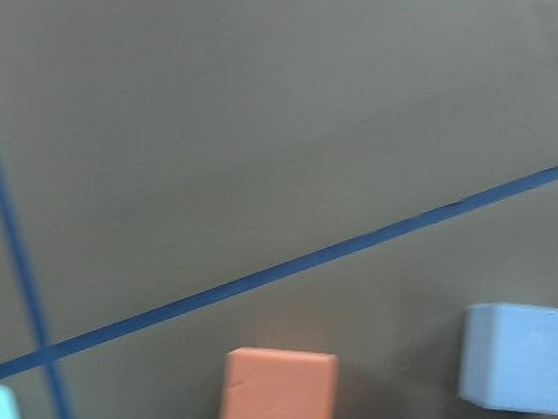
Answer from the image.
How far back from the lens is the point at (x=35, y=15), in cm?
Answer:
47.6 cm
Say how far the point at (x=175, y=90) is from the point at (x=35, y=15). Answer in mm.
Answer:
115 mm
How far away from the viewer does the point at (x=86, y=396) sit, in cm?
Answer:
43.4 cm
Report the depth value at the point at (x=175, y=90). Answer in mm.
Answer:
466 mm
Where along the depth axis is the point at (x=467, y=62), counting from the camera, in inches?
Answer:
18.3 in
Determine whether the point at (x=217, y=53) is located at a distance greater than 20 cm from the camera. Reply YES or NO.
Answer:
YES
